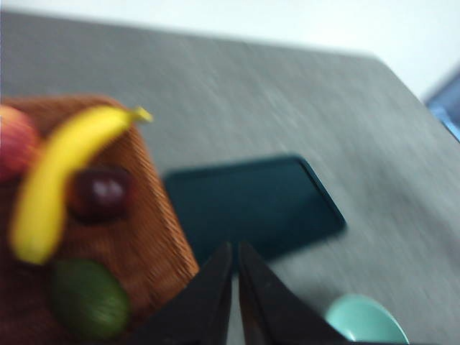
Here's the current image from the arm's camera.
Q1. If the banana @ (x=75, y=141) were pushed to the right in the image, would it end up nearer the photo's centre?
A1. yes

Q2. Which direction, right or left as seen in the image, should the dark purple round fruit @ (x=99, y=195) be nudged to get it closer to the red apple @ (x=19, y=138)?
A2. left

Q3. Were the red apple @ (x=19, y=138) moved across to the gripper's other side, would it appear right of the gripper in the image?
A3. yes

